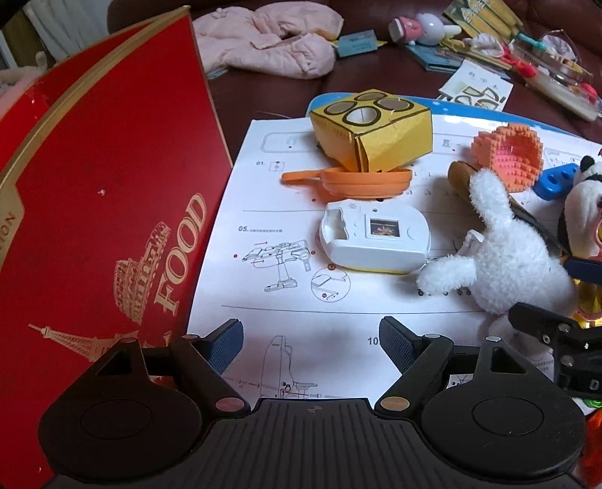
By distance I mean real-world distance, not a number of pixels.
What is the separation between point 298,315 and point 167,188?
15.7 centimetres

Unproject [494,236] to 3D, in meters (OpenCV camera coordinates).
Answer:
(0.141, -0.014, 0.184)

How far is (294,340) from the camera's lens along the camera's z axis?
0.23 m

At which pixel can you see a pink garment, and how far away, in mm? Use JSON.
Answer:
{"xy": [271, 41], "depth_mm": 593}

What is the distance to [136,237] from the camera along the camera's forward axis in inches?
6.85

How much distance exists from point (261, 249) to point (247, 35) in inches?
26.91

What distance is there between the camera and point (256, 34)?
1.949 ft

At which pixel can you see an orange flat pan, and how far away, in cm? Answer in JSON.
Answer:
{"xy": [350, 180], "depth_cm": 23.4}

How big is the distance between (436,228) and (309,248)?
0.13 meters

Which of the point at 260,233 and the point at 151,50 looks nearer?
the point at 151,50

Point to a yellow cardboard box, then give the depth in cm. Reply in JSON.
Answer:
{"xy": [372, 128], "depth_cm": 24.4}

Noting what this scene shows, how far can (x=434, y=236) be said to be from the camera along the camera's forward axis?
0.27 m

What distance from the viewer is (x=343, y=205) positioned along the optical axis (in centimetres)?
24.6

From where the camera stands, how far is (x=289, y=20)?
610mm

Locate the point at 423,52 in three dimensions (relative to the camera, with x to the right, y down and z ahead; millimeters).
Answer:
(288, -527, 545)

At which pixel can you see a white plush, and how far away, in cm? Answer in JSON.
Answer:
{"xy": [515, 255], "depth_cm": 17.1}

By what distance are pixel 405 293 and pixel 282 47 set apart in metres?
0.62

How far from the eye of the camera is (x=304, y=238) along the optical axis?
0.925 ft

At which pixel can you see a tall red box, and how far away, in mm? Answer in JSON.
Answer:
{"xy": [105, 207], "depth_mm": 136}

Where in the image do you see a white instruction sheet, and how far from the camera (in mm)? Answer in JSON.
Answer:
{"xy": [263, 301], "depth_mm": 254}

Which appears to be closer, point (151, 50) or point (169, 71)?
point (151, 50)

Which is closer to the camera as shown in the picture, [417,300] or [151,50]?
[151,50]

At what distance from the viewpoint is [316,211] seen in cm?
29.7
